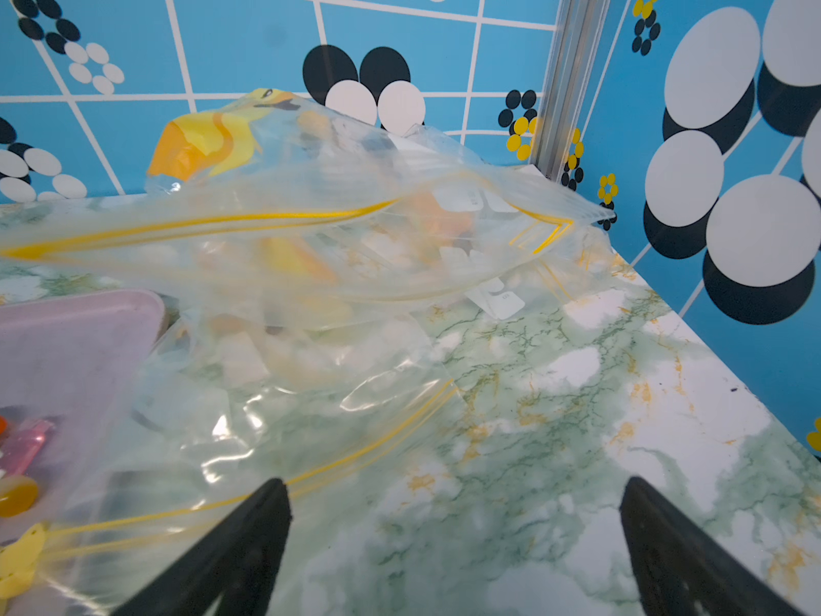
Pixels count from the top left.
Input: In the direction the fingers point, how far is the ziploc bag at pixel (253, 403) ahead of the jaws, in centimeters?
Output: That'd be 8.7 centimetres.
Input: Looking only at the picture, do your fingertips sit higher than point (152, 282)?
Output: No.
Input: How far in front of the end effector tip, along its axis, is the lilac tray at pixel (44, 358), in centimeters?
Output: 10.2 centimetres.
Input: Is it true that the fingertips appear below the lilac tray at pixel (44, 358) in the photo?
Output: Yes.
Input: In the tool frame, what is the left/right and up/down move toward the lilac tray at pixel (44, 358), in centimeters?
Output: You'd move 23.7 centimetres left and 3.0 centimetres down.
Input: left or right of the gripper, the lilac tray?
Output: Looks like left.
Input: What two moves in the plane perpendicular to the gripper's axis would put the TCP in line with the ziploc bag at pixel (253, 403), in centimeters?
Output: You'd move 11.0 centimetres left and 4.7 centimetres down.
